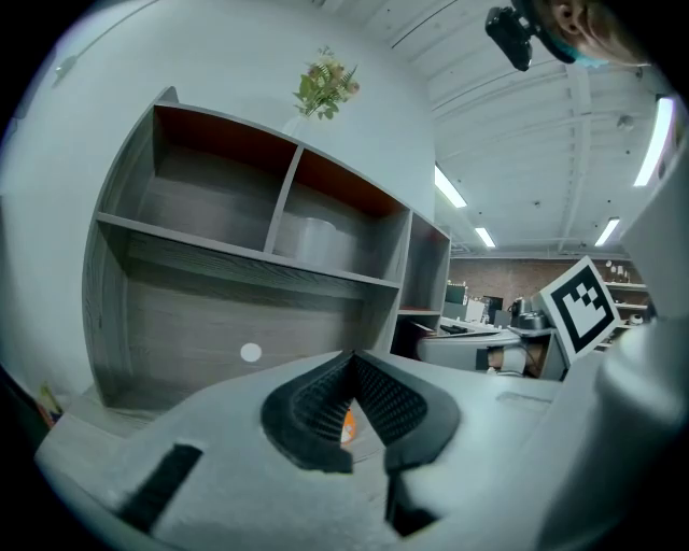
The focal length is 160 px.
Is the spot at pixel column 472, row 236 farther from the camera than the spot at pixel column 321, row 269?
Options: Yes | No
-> Yes
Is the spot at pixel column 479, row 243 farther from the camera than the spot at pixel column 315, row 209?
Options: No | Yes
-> Yes
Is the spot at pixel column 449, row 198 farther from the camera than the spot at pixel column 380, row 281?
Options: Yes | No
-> Yes
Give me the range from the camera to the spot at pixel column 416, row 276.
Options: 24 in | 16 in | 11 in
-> 24 in
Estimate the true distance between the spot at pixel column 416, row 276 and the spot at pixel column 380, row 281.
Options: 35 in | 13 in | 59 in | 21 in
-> 13 in
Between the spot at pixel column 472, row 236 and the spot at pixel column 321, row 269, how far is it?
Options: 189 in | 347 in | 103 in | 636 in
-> 189 in
